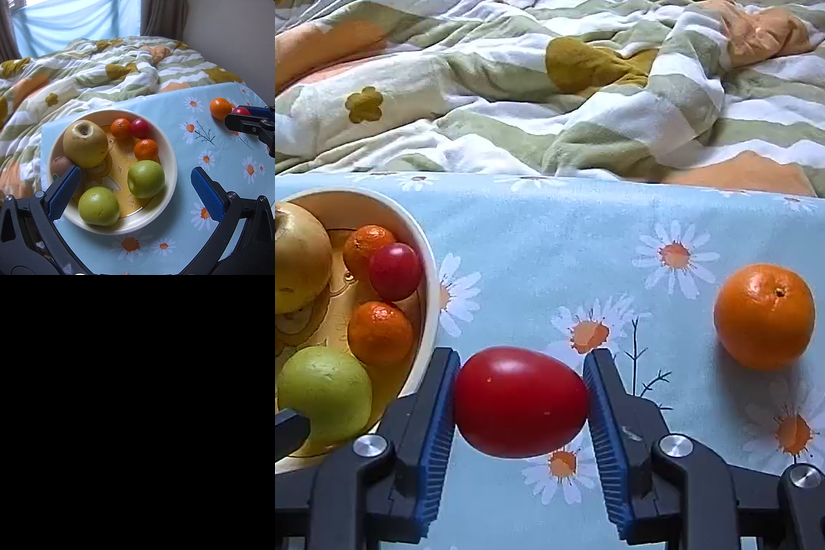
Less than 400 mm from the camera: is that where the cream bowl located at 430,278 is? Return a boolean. True
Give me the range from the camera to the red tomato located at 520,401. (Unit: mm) That's 101 mm.
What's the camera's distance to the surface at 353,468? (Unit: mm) About 68 mm.
